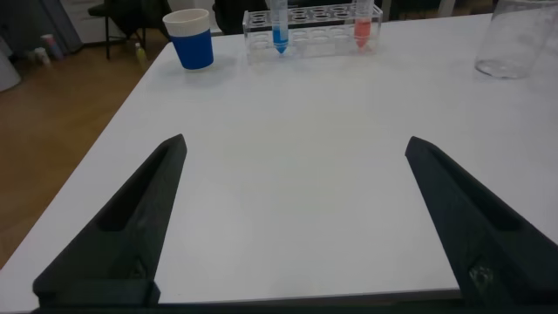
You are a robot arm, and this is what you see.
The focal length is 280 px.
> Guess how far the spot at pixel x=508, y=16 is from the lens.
around 37.1 centimeters
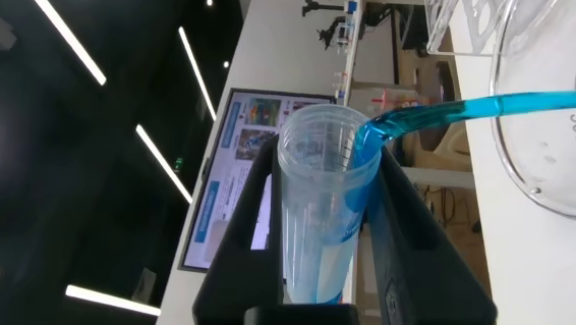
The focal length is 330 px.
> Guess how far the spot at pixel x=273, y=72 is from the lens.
around 395.5 centimeters
